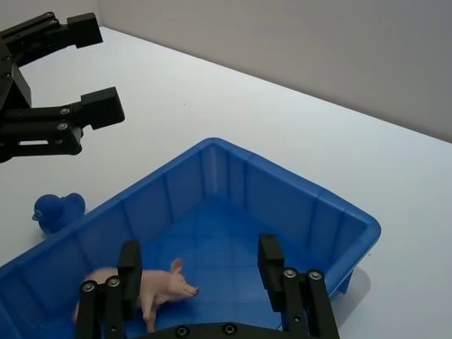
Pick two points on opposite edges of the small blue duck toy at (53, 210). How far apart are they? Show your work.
Actual size ≈ 4.9 cm
Opposite edges: (36, 221), (79, 195)
Size in pixels = √((79 − 36)² + (221 − 195)²) = 50 px
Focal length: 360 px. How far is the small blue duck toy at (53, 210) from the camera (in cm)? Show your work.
Distance = focal length × actual size / size in pixels = 360 × 4.9 / 50 = 35.3 cm
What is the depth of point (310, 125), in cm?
47.8
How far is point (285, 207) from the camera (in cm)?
31.8
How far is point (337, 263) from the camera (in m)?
0.24
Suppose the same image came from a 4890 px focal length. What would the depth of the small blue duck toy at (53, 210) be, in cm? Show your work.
Distance = focal length × actual size / size in pixels = 4890 × 4.9 / 50 = 479.2 cm
